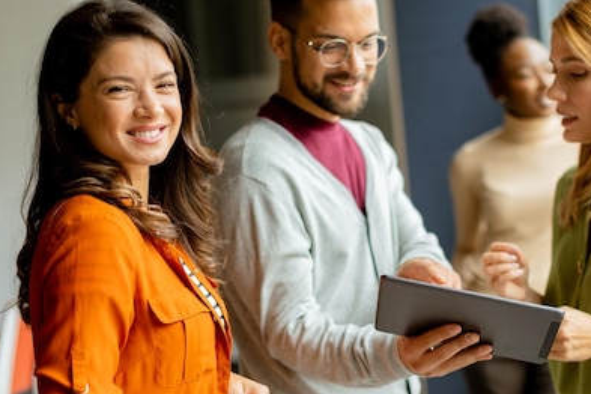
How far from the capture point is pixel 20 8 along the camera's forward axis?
5.59m

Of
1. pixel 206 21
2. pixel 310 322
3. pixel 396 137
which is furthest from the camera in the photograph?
pixel 206 21

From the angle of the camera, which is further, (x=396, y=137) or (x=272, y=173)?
(x=396, y=137)

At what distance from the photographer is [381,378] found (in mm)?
1731

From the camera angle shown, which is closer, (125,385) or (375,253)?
(125,385)

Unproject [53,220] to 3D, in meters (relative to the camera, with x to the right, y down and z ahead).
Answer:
(-0.30, 0.03, 1.43)

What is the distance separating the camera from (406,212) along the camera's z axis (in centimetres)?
213

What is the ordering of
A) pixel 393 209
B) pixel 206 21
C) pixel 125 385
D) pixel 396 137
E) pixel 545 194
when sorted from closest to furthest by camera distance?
pixel 125 385 → pixel 393 209 → pixel 545 194 → pixel 396 137 → pixel 206 21

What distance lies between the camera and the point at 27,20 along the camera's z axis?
18.3 ft

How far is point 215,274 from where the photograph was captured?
1.71m

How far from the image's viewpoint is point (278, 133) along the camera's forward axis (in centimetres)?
194

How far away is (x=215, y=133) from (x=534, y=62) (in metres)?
3.66

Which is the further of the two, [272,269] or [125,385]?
[272,269]

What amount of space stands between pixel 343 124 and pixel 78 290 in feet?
2.85

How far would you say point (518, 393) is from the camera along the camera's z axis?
9.33ft

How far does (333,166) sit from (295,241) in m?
0.21

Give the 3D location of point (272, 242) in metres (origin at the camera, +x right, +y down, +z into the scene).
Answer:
(-0.04, 0.07, 1.82)

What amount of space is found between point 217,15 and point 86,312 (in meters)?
5.50

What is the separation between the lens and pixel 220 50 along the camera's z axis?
22.0 feet

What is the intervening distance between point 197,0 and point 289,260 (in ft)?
16.8

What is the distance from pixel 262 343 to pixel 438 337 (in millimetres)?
383

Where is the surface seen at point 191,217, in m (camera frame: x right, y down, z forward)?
(-0.16, 0.03, 1.69)

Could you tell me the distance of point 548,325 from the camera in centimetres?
156
